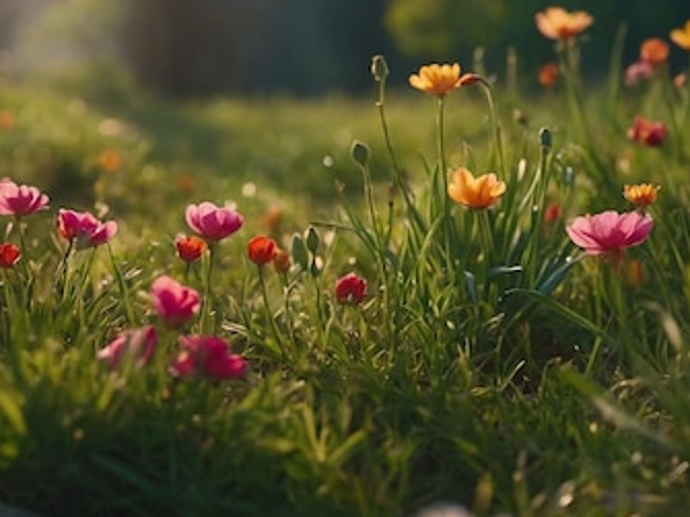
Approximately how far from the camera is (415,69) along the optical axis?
25181 millimetres

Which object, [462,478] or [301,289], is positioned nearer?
[462,478]

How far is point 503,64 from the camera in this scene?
20.9 m

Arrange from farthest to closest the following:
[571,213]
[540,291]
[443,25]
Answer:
[443,25] → [571,213] → [540,291]

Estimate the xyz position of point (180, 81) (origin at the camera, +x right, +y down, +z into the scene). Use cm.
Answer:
(-215, -231, 1640)

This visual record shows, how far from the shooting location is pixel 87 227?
7.80 feet

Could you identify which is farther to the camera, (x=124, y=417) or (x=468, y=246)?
(x=468, y=246)

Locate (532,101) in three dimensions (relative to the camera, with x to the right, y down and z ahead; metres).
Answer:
(1.37, -1.14, 9.26)

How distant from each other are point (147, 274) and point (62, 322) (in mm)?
661

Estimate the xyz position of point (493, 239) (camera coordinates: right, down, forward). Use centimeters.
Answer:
(33, -4, 285)

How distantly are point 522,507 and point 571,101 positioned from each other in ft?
7.67

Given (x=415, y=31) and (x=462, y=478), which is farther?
(x=415, y=31)

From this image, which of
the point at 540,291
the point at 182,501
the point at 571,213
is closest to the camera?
the point at 182,501

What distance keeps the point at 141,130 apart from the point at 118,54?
34.2 m

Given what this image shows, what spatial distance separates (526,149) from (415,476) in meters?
1.38

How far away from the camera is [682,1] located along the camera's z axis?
1741 centimetres

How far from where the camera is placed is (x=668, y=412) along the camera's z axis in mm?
2335

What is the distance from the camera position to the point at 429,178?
302 cm

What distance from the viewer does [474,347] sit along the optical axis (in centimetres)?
263

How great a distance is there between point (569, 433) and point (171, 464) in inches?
27.6

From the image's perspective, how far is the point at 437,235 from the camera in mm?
2848

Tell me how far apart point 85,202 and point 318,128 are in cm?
417

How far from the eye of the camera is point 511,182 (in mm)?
2931
